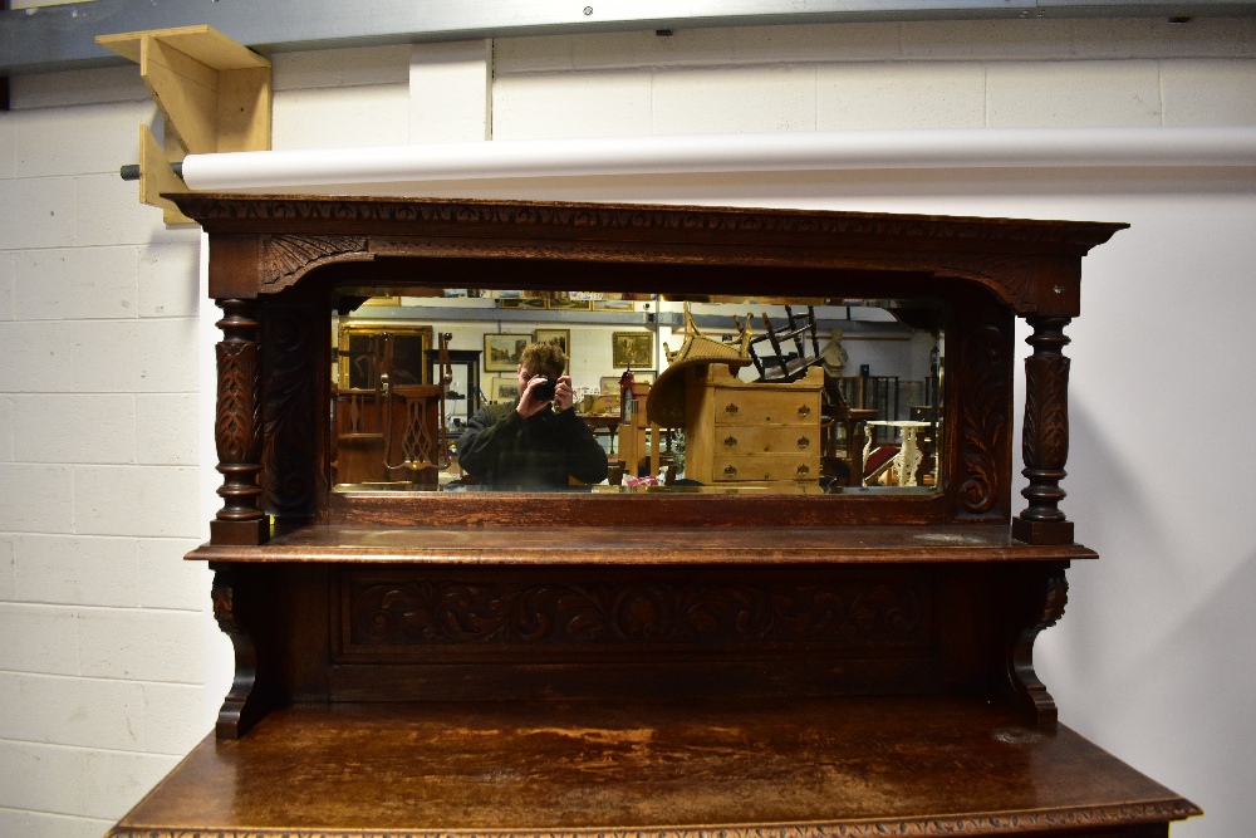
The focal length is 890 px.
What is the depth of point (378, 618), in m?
1.81
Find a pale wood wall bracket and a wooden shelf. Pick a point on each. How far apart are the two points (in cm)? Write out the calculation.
Pale wood wall bracket: at (196, 101), depth: about 207.9 cm
Wooden shelf: at (639, 544), depth: about 164.7 cm
Gap in the image plane: about 141.0 cm
Depth gap = 207.9 - 164.7 = 43.2 cm
Total distance = sqrt(gap in the image plane^2 + depth gap^2) = sqrt(141.0^2 + 43.2^2) = 147.5 cm
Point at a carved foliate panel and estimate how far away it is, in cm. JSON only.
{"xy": [629, 616], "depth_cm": 183.9}
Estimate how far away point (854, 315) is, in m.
1.87
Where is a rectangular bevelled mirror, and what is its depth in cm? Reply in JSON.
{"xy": [634, 395], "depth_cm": 183.7}
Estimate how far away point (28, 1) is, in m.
2.26
